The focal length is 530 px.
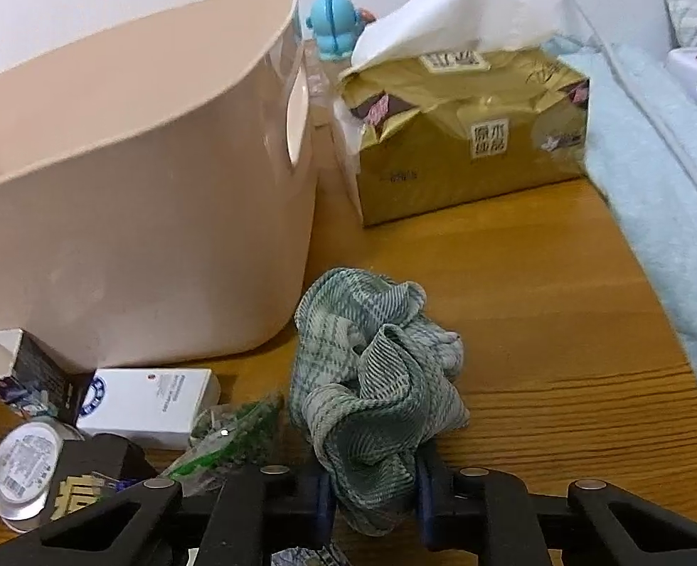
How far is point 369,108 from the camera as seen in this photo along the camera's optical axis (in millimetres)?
250

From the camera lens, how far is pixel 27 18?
493mm

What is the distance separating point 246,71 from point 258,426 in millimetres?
107

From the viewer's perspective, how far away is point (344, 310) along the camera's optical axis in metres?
0.145

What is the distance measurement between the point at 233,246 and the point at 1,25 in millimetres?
582

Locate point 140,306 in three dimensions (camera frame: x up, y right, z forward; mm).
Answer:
(-8, -79, 191)

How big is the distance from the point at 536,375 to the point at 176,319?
0.467 feet

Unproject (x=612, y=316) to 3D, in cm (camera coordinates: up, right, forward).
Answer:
(-1.3, 11.5, 21.2)

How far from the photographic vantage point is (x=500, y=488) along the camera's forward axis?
8.6 centimetres

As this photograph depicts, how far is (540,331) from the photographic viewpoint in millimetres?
212

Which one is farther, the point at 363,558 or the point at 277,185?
the point at 277,185

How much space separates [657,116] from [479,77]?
5.76 inches

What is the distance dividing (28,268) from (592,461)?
21.5 cm

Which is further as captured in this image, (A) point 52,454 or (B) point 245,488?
(A) point 52,454

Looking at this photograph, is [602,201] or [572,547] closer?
[572,547]

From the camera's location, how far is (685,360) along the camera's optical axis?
0.188 meters

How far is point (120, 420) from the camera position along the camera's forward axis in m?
0.196

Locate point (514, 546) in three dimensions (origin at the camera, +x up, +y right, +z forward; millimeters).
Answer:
(-38, 24, 67)

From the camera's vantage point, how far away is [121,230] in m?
0.162

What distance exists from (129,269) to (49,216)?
3.5 cm

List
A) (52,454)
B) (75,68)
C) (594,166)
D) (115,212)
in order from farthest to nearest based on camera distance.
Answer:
(75,68) → (594,166) → (52,454) → (115,212)

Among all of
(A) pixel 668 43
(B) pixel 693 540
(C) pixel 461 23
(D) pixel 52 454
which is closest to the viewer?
(B) pixel 693 540

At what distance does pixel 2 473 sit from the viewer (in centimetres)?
17.8
